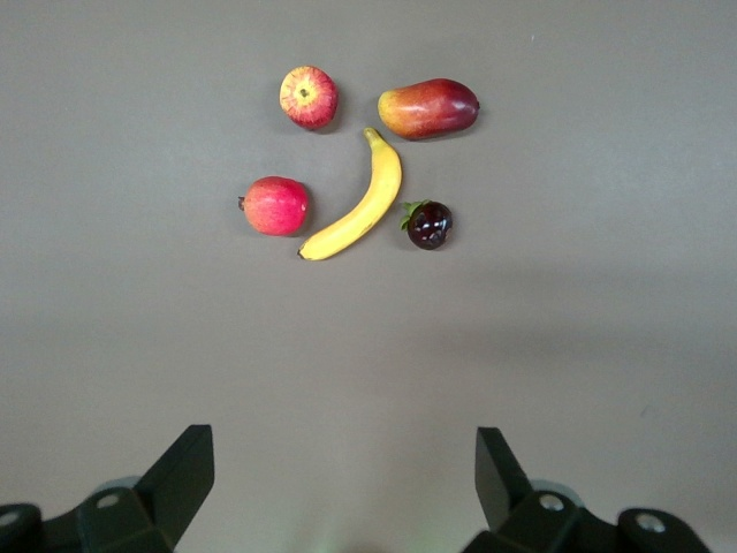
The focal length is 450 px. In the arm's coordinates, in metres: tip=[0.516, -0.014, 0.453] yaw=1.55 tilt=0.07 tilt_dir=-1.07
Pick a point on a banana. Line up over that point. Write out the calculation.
Banana: pixel (336, 236)
Where the gripper would land: (384, 285)
Offset right in the picture ≈ -0.059 m
Offset up in the picture ≈ 0.070 m
Picture right, in the arm's axes = (cos(yaw), sin(yaw)) = (cos(1.55), sin(1.55)) = (0.021, 1.000)
Picture up, in the arm's axes = (-sin(yaw), cos(yaw)) = (-1.000, 0.021)
Move = offset right × picture right + offset up × picture up = -0.059 × (0.021, 1.000) + 0.070 × (-1.000, 0.021) = (-0.071, -0.058) m
New position = tip + move = (0.516, -0.014) + (-0.071, -0.058) = (0.445, -0.072) m
Distance to move = √((-0.071)² + (-0.058)²) = 0.092 m
Lined up to begin with (within 0.02 m)? 0.092 ≥ 0.02, so no
